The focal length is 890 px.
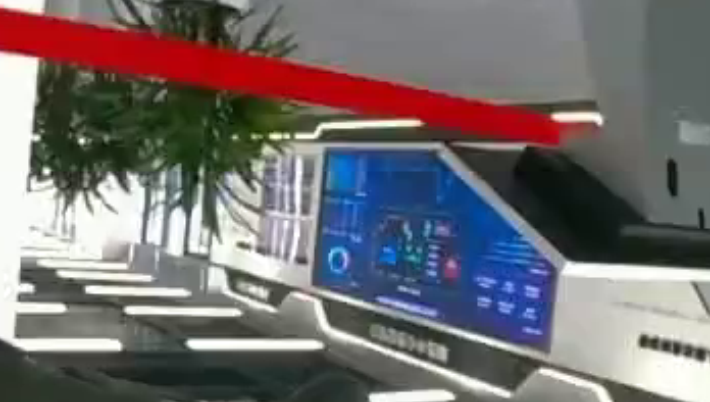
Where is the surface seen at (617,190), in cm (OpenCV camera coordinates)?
(33.9, -1.3, 111.0)

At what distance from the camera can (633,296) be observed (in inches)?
227.36

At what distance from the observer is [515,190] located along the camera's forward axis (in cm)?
111.2

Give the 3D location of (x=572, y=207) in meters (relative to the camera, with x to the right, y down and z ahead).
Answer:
(0.276, 0.008, 1.096)

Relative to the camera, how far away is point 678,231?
1.08m

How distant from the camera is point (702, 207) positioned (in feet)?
3.64

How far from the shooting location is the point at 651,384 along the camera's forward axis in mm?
5640

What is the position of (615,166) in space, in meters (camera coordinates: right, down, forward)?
(0.337, -0.045, 1.114)

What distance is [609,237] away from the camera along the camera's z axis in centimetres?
102.8

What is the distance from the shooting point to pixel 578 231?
1.03m

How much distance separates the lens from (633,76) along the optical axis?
109.4 cm

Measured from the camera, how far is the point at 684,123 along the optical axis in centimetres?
110.3
